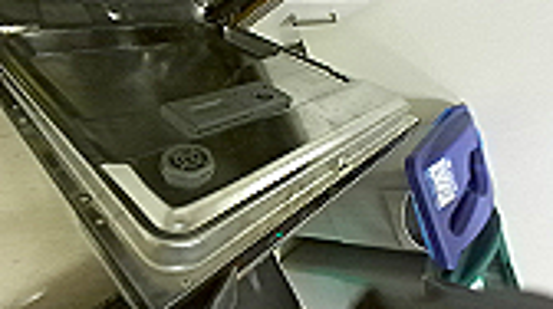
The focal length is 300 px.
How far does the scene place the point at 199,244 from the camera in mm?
259

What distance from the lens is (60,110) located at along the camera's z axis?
1.239ft

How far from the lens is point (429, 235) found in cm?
67.5

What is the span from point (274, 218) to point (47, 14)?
67.2cm

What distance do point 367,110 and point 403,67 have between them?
639 millimetres

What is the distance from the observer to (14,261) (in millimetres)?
675

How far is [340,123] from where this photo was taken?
1.468ft

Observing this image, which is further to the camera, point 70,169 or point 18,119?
point 18,119

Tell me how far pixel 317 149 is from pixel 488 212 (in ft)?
2.275

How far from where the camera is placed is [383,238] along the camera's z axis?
804 mm

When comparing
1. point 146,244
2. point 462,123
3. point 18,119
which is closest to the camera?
point 146,244

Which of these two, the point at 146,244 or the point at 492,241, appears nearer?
the point at 146,244

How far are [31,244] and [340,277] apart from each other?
2.781ft

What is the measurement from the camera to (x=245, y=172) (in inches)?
12.60

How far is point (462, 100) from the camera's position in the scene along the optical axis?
3.117 ft

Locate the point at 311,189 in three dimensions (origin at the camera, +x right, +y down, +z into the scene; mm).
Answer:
(44, 44, 382)

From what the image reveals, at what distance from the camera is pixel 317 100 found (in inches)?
19.76

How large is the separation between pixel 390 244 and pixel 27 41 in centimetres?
91.5

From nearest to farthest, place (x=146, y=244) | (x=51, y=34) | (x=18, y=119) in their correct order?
(x=146, y=244) < (x=18, y=119) < (x=51, y=34)

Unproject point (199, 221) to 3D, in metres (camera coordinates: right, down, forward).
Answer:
(-0.068, 0.060, 0.264)

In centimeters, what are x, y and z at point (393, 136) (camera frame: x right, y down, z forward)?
(21.1, -3.2, 53.8)

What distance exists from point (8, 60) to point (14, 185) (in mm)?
384

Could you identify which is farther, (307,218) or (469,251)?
(469,251)
